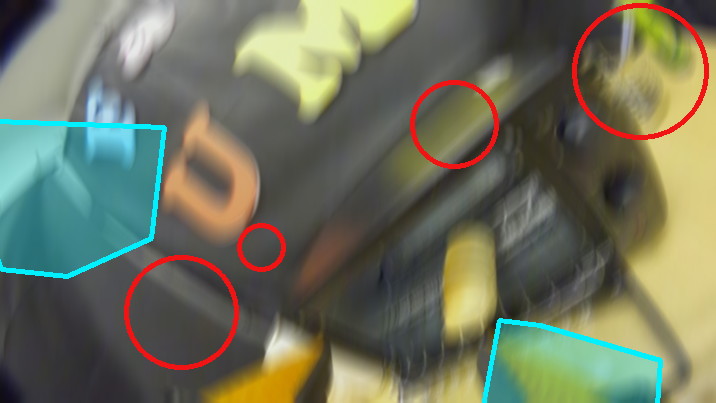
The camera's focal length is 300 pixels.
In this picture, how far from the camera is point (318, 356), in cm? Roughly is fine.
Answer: From the look of it, point (318, 356) is 12 centimetres from the camera.
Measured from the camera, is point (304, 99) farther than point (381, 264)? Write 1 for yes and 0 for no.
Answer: 1
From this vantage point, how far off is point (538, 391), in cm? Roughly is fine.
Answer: The range from the camera to point (538, 391) is 7 centimetres.
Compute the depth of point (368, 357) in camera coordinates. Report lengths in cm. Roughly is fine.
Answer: The camera's distance to point (368, 357) comes out to 26 centimetres.
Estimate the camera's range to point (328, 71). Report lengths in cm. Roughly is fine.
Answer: From the lens, point (328, 71) is about 56 centimetres away.
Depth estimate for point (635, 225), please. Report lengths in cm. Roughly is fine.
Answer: In camera coordinates, point (635, 225) has a depth of 14 centimetres.
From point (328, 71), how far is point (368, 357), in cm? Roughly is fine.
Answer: The actual distance between point (328, 71) and point (368, 357) is close to 56 centimetres.
